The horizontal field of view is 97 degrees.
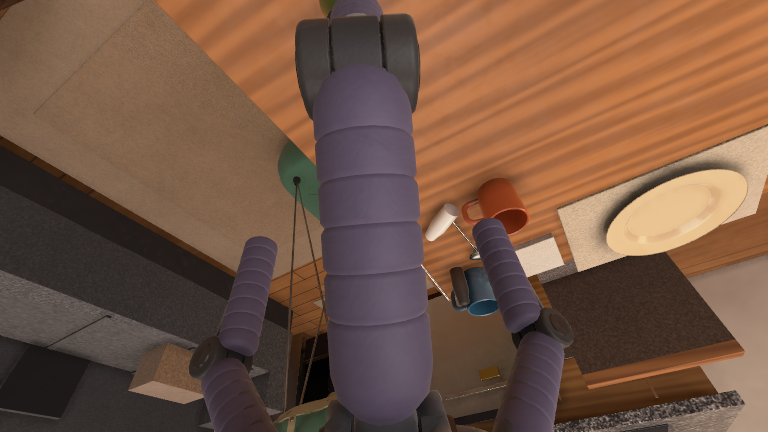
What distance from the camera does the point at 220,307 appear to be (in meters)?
1.825

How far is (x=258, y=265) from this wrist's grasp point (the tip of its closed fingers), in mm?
55

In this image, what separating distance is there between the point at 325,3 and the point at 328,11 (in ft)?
0.048

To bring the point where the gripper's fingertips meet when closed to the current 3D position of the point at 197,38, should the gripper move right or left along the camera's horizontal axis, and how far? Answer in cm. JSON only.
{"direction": "left", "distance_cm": 23.5}

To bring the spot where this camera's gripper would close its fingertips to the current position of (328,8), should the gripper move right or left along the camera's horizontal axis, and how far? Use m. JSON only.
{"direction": "left", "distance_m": 0.046}

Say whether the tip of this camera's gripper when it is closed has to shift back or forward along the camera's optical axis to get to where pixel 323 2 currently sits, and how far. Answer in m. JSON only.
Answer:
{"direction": "forward", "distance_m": 0.193}

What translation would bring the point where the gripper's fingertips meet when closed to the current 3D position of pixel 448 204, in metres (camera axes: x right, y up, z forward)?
(0.134, 0.011, 0.549)

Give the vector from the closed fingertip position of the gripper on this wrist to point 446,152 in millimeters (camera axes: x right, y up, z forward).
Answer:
(114, 99, 462)

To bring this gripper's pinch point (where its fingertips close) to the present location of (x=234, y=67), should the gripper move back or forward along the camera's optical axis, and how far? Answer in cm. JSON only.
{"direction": "forward", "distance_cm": 33.7}

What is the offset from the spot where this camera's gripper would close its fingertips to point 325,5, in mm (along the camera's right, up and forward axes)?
(-50, 186, 188)

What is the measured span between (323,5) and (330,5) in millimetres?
22

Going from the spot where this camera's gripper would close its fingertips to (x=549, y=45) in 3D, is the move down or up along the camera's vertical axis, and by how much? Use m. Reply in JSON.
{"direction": "up", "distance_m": 0.225}

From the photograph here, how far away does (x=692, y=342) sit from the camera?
111.8cm

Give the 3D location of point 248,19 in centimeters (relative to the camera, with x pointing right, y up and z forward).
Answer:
(-17.0, 24.6, 42.8)

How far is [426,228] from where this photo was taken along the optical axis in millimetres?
736

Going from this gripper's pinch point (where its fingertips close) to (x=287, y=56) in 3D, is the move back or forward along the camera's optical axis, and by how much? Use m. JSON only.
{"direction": "forward", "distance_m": 0.331}

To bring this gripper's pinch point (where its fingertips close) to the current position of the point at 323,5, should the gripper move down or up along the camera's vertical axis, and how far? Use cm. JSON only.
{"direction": "up", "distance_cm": 19.0}

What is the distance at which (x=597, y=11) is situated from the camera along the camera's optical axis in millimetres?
447

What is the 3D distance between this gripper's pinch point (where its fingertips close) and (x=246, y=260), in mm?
59
